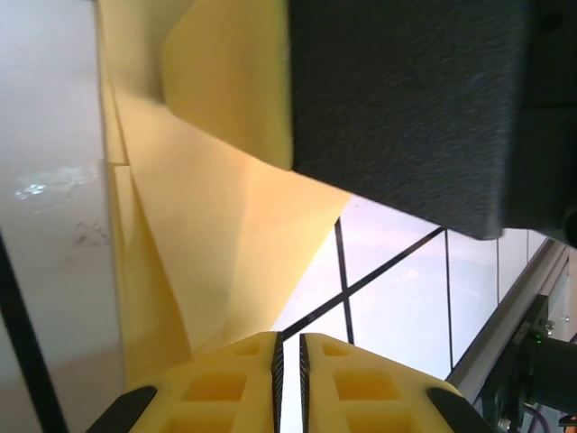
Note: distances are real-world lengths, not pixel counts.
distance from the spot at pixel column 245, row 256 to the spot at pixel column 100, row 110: 0.054 m
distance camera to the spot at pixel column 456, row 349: 0.236 m
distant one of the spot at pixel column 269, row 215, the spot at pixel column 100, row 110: the spot at pixel column 269, row 215
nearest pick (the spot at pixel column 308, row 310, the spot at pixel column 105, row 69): the spot at pixel column 105, row 69
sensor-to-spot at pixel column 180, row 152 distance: 0.090 m
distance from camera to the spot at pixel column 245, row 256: 0.107 m
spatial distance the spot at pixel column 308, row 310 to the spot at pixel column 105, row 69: 0.096 m
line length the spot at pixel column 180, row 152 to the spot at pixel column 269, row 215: 0.035 m
